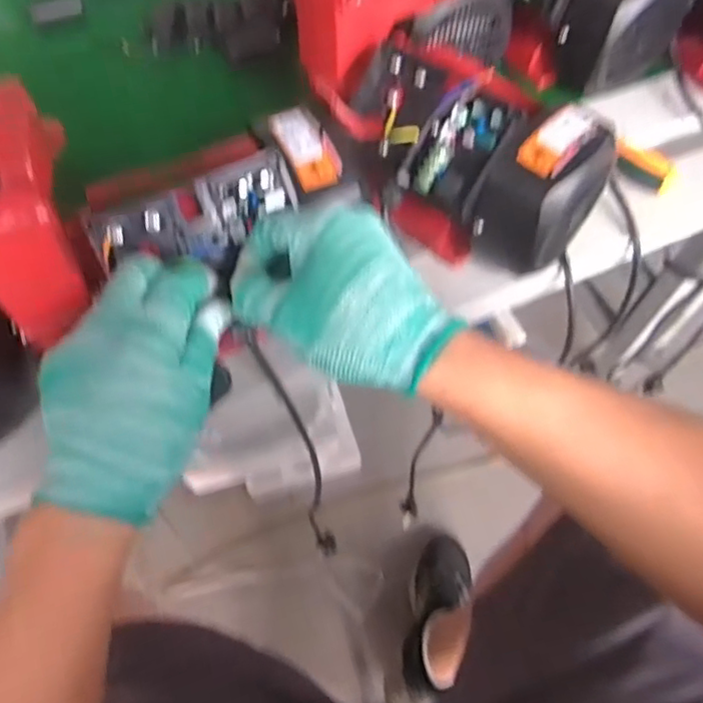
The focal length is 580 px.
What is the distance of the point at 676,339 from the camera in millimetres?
1105

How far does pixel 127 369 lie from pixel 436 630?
0.753 meters

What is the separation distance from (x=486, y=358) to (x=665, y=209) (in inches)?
14.00

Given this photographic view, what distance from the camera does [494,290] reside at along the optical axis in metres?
0.482

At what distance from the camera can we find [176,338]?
31.0cm

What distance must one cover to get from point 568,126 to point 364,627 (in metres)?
0.903

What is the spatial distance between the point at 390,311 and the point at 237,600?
86.6cm

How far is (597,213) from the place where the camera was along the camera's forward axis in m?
0.524

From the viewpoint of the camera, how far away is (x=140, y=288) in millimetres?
318

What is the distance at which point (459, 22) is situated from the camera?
51.4 cm

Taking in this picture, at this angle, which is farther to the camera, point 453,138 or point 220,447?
point 220,447

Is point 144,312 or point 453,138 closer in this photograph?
point 144,312

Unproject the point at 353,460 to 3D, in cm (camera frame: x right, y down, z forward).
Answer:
(0.3, 20.7, 113.1)

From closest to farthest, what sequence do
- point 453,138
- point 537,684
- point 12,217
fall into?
point 12,217, point 453,138, point 537,684

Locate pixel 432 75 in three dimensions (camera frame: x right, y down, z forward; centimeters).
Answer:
(5.9, -20.3, 42.0)

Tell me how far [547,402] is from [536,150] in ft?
0.652

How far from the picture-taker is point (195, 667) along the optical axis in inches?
21.99

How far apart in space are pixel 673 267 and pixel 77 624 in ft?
3.033

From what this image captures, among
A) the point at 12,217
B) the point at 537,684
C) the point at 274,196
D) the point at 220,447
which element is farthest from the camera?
the point at 220,447

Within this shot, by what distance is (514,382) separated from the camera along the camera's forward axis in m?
0.285

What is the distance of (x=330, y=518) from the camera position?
1.098 m

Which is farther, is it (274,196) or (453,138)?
(453,138)

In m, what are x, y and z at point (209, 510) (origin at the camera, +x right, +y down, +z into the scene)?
(-0.266, 0.297, 1.116)
